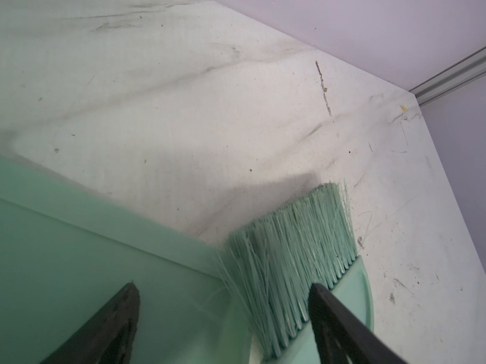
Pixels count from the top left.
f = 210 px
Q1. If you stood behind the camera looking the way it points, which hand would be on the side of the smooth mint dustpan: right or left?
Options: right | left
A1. left

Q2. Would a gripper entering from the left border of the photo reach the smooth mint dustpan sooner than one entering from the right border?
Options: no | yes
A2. yes

